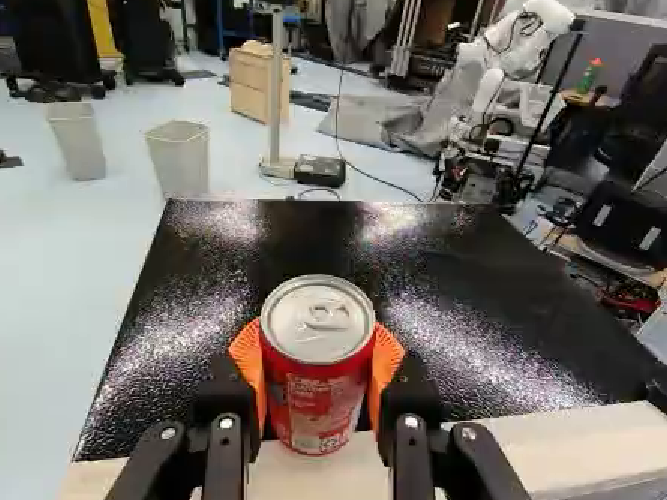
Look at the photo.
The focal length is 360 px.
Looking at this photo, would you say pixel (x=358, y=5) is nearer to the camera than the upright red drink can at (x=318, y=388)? No.
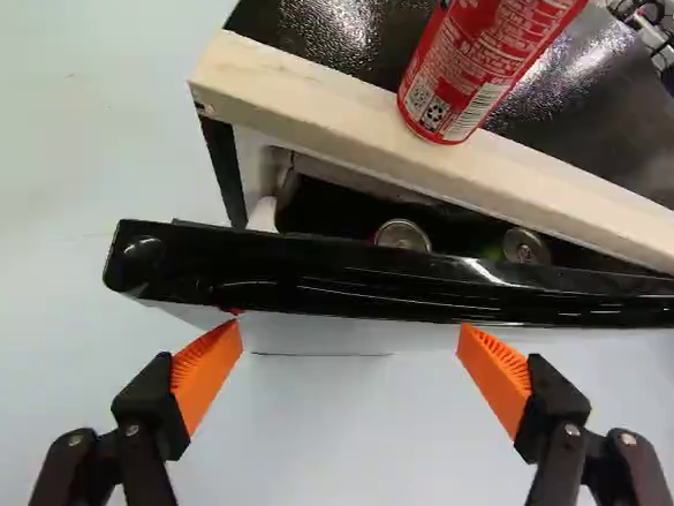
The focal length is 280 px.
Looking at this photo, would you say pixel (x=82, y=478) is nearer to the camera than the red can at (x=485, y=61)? Yes.
